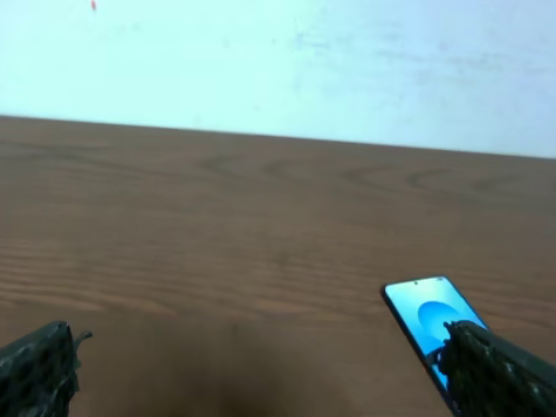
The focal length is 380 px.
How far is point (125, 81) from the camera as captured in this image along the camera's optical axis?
54.3 centimetres

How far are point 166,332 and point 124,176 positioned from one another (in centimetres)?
24.0

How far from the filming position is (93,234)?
0.382 metres

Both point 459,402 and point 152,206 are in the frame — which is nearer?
point 459,402

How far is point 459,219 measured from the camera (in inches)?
19.41

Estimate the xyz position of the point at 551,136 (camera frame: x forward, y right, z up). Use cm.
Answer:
(65.0, 45.2, 11.9)

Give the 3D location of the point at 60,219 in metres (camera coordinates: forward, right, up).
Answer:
(0.394, -0.234, -0.012)

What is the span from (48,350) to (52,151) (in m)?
0.495

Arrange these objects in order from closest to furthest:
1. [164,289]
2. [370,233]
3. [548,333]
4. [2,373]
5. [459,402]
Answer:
1. [2,373]
2. [459,402]
3. [164,289]
4. [548,333]
5. [370,233]

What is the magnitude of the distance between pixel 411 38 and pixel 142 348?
517 millimetres

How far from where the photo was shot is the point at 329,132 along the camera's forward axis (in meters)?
0.616

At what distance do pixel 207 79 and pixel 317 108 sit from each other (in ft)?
0.562

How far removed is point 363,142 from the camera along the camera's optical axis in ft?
2.063

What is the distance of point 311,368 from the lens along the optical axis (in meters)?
0.301

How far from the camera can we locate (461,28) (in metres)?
0.538

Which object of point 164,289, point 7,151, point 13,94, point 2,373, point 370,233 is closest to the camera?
point 2,373

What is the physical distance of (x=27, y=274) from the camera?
0.332 metres

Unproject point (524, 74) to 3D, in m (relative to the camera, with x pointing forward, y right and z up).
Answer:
(0.583, 0.366, 0.200)

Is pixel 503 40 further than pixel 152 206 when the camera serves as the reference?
Yes

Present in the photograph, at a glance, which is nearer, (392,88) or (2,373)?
(2,373)

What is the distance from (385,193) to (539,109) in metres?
0.317

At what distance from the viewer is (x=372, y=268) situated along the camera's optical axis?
39.9 cm

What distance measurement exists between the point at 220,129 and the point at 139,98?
0.423 feet
